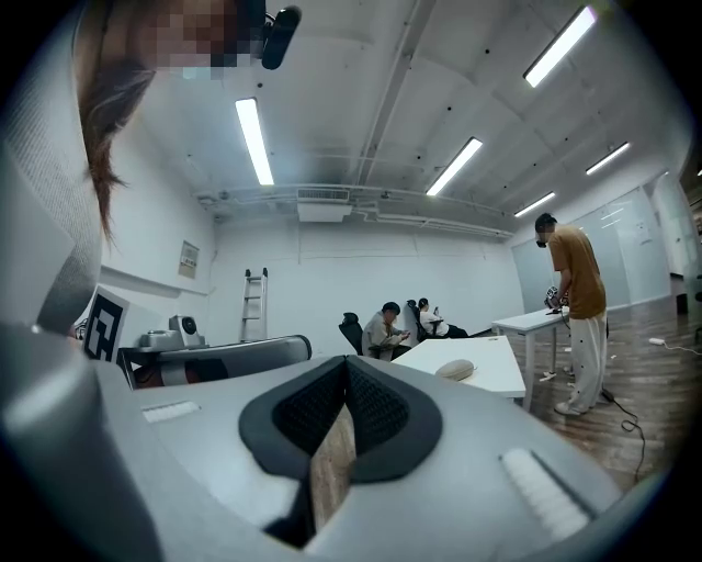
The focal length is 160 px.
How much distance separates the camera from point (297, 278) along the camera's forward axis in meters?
2.899

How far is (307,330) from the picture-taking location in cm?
271.9

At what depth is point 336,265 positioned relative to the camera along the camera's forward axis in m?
3.072

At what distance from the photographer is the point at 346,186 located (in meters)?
2.334

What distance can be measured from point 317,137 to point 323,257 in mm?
1965

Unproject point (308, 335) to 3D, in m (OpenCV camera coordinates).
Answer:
(-0.652, 1.035, 2.707)

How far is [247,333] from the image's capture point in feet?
8.062

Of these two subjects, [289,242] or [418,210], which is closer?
[289,242]

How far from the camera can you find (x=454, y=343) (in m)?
0.967

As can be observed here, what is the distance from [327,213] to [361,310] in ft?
6.009

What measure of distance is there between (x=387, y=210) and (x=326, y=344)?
2868mm

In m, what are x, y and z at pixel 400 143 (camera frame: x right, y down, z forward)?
(0.880, -2.142, 2.213)

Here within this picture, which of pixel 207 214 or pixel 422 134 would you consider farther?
pixel 207 214

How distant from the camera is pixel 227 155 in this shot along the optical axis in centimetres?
169.2

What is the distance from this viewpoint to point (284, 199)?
8.686 ft

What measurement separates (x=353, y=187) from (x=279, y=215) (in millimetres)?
1615
